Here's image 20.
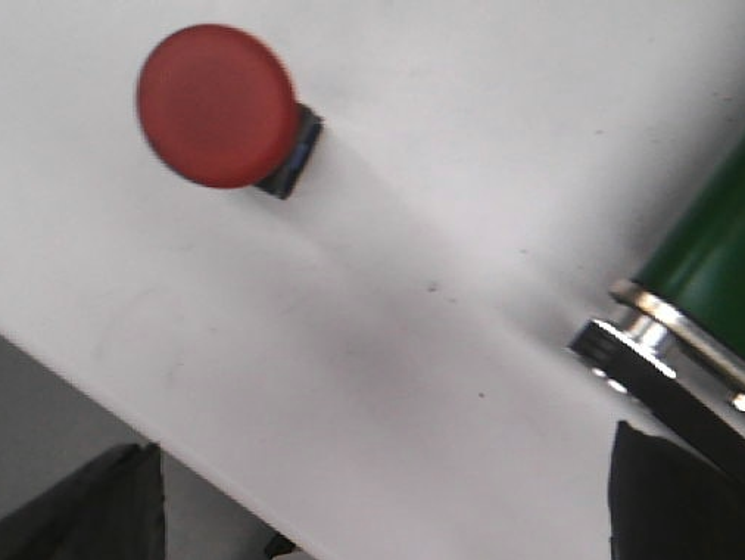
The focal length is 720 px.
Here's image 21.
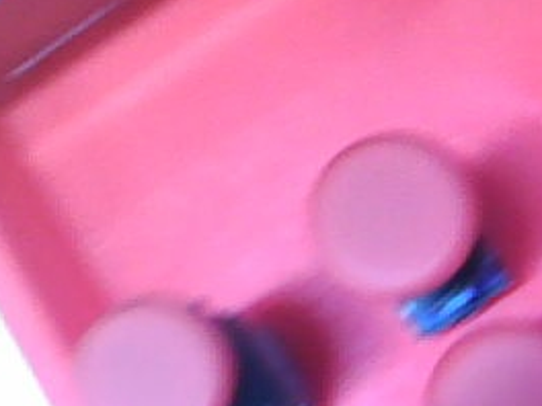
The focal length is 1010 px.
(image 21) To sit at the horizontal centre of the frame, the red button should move left.
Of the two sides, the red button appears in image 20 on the left.
